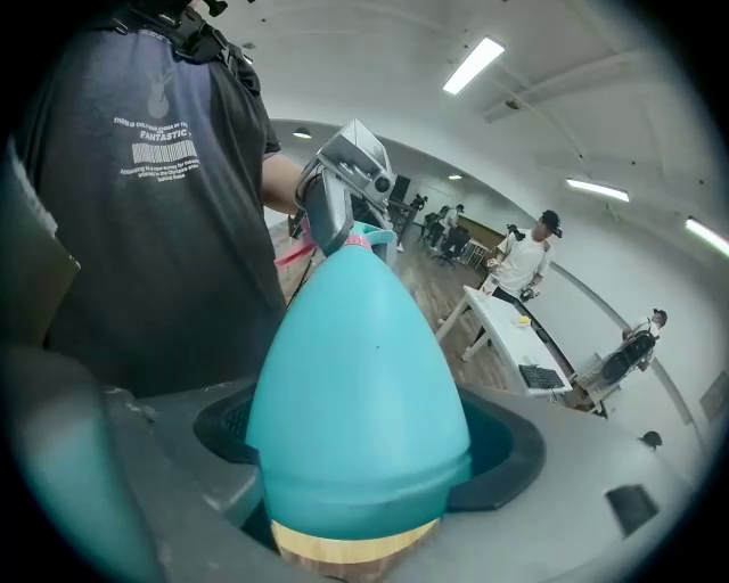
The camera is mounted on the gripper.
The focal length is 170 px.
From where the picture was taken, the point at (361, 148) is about 0.17m away.
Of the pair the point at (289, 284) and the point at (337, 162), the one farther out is the point at (289, 284).
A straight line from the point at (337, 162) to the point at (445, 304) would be 2.99m long.
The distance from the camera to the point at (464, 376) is 1.65m.
